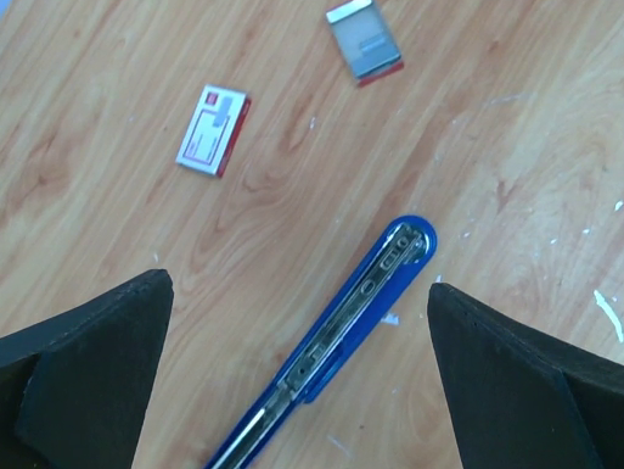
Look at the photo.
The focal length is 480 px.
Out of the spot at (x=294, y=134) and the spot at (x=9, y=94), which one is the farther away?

The spot at (x=9, y=94).

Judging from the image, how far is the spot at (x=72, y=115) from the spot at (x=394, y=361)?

35.1 centimetres.

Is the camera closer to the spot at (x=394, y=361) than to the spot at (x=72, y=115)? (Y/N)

Y.

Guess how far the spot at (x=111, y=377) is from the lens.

10.5 centimetres.

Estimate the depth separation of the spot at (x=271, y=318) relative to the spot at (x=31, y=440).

27.8 centimetres.

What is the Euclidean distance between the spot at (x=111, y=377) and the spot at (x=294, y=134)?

29.2 centimetres.

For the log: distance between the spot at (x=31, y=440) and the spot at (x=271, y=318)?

28.0 centimetres.

